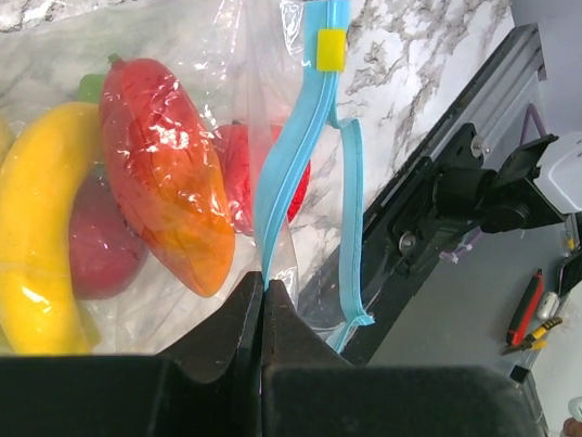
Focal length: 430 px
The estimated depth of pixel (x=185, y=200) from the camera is 186 mm.
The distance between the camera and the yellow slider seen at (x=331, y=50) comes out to 130 mm.
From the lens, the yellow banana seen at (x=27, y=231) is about 179 mm away.
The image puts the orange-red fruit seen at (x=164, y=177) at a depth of 183 mm.
